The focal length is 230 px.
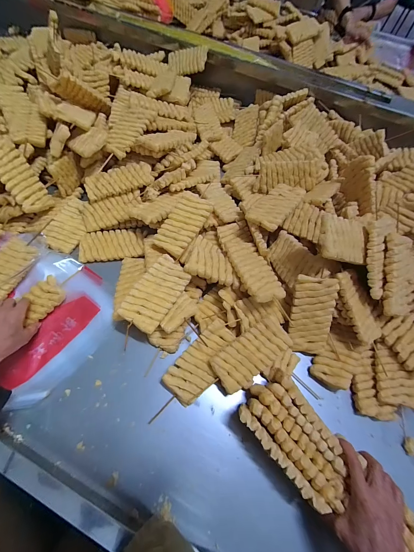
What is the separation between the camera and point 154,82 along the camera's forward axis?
73.9 cm

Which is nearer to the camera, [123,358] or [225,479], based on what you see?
[225,479]

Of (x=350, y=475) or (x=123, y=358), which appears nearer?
(x=350, y=475)

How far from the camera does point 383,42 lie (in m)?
1.345

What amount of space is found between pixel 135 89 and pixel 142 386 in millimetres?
860

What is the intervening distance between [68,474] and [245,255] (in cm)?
48.3

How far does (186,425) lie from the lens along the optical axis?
410 mm

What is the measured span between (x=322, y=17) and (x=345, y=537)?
2.124 m

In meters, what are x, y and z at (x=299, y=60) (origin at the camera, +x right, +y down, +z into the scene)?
(0.401, -0.937, 1.015)

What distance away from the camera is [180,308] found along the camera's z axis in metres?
0.464

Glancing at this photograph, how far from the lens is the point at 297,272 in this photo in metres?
0.478

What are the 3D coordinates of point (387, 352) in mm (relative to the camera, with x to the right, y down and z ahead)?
(358, 152, 464)

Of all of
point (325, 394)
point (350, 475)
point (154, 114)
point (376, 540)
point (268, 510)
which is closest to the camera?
point (376, 540)

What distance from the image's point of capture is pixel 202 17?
1151 mm

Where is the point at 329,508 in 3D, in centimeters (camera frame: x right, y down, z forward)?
(16.7, 31.8, 32.0)

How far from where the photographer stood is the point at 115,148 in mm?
567

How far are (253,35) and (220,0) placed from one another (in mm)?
323

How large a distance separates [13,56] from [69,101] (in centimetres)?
34.0

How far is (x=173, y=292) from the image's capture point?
464 millimetres

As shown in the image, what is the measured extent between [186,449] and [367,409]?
33.5 cm

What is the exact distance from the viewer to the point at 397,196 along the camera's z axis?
0.539 metres

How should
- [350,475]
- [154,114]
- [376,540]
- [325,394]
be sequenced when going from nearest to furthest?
1. [376,540]
2. [350,475]
3. [325,394]
4. [154,114]

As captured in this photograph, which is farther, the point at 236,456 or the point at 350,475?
the point at 236,456
